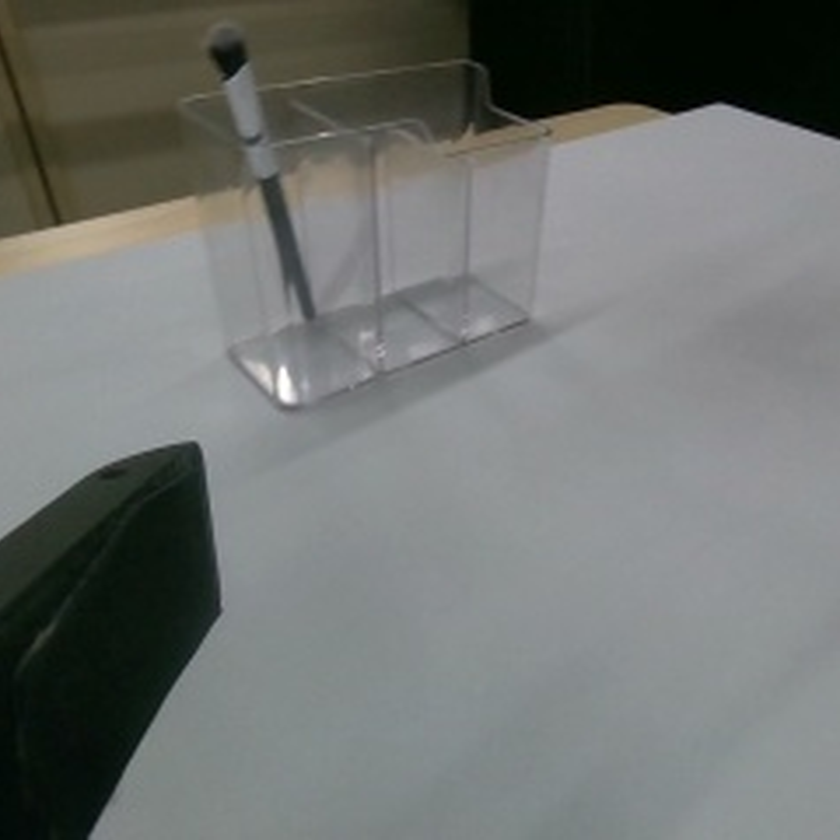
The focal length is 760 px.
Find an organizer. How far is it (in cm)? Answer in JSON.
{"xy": [414, 166], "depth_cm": 26.4}
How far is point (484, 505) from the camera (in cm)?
25.3
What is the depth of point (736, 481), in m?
0.269
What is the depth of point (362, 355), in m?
0.294
